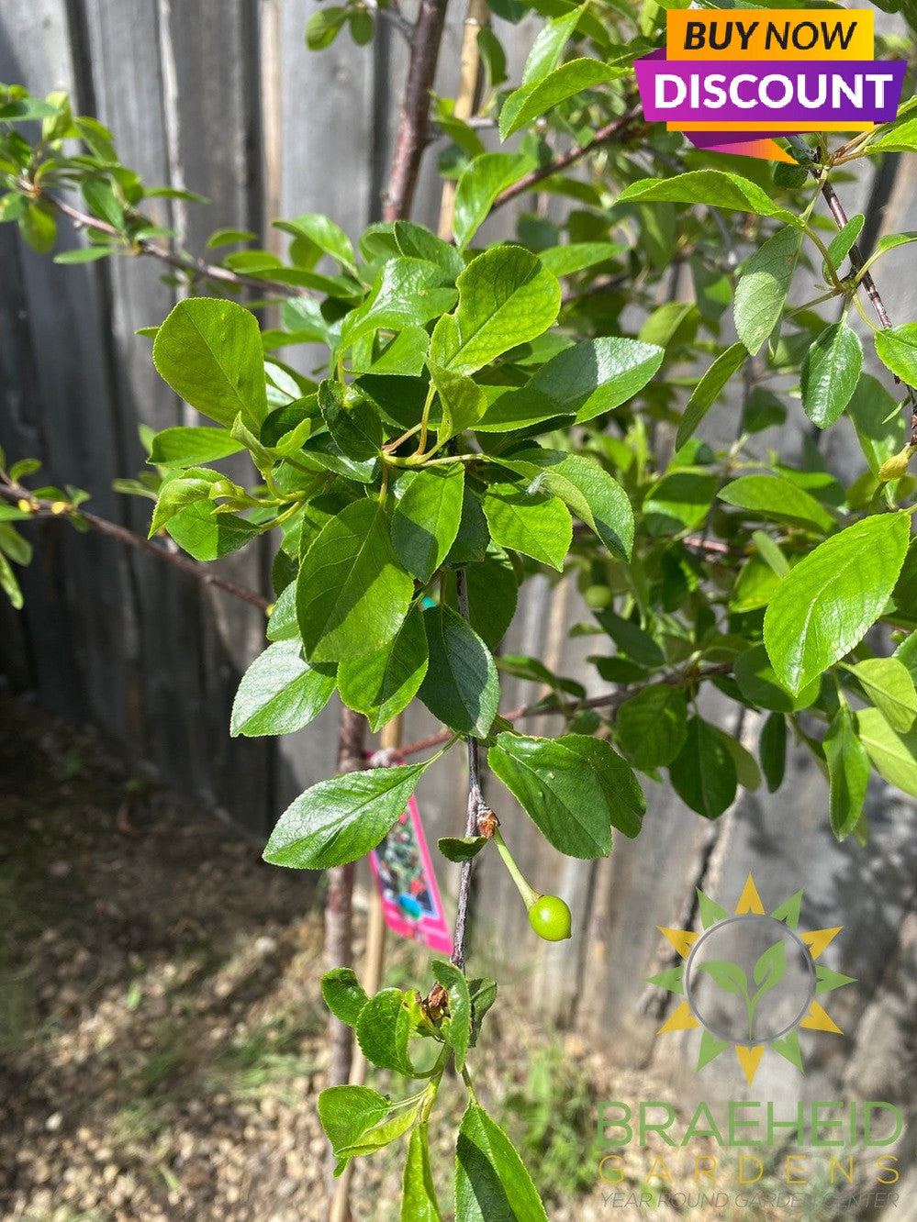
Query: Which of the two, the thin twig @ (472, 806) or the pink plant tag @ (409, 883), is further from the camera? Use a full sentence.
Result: Of the thin twig @ (472, 806) and the pink plant tag @ (409, 883), the one sitting further away is the pink plant tag.
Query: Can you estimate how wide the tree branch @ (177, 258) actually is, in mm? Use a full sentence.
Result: From the image, the width of the tree branch @ (177, 258) is estimated at 7 millimetres.
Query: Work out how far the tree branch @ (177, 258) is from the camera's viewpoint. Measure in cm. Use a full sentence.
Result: The camera is separated from the tree branch @ (177, 258) by 66.7 centimetres.
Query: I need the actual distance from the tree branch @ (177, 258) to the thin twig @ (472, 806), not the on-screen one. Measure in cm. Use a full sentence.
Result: Going straight from the tree branch @ (177, 258) to the thin twig @ (472, 806) covers 41.8 centimetres.
